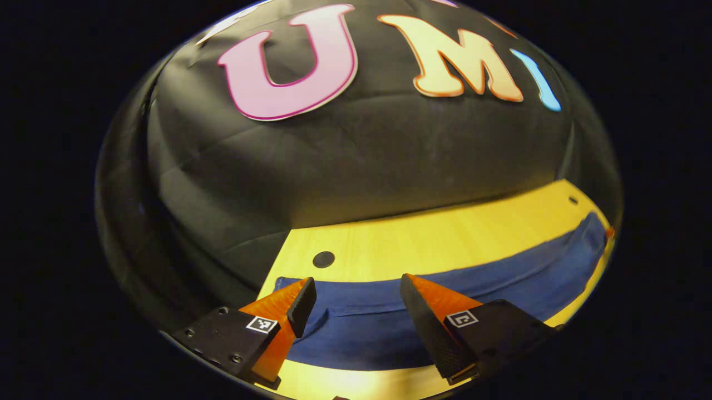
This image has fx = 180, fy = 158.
1. What is the distance between the camera and the point at (465, 248)?
12.1 inches
2. Is the point at (221, 206) nearer to the point the photo was taken from than the point at (455, 108)?
no
3. From this vantage point, how far off is the point at (389, 179)?
14.7 inches
4. Kindly provide the distance between the point at (221, 206) and the point at (413, 251).
20.6 inches
5. Camera distance of the point at (223, 192)?
15.1 inches
6. Not the pixel distance, the real one: how far is the point at (465, 248) from the point at (491, 242)?
2.6 inches
